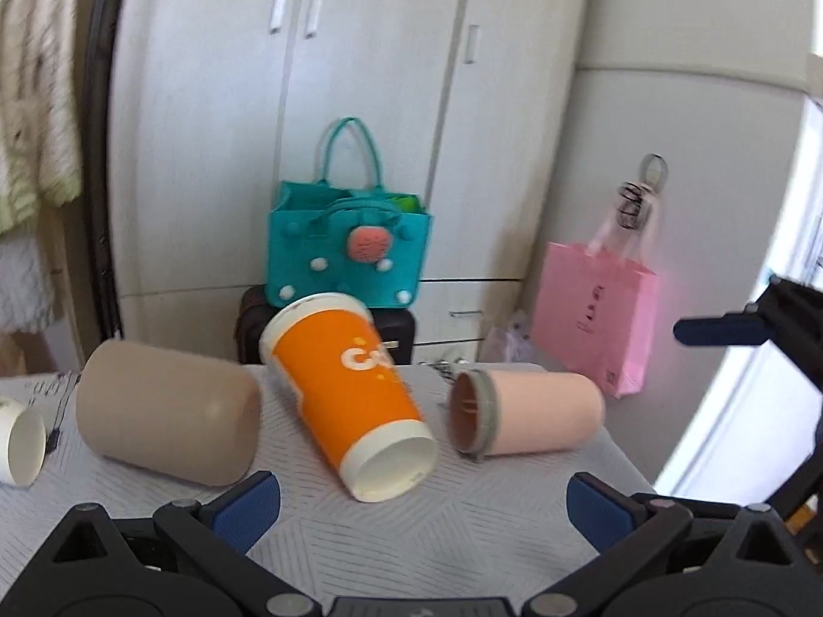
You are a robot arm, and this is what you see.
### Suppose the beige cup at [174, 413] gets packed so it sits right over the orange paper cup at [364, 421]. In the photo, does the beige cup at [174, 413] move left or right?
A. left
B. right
B.

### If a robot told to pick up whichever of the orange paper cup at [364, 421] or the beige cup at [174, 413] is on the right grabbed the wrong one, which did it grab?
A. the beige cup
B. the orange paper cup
A.

